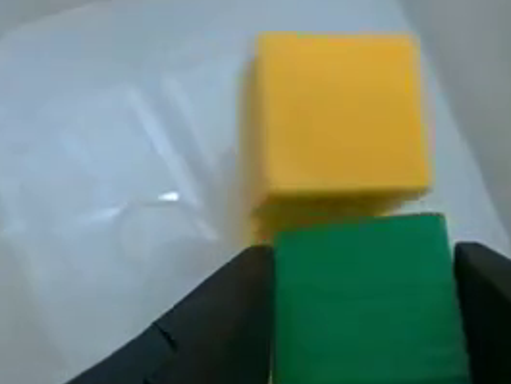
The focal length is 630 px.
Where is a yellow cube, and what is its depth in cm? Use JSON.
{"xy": [338, 136], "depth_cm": 13.1}
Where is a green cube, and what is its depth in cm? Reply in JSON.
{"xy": [371, 356], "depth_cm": 9.2}
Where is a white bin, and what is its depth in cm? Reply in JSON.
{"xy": [24, 8], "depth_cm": 16.5}
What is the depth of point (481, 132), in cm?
18.1
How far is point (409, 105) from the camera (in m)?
0.14
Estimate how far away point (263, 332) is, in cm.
9.3
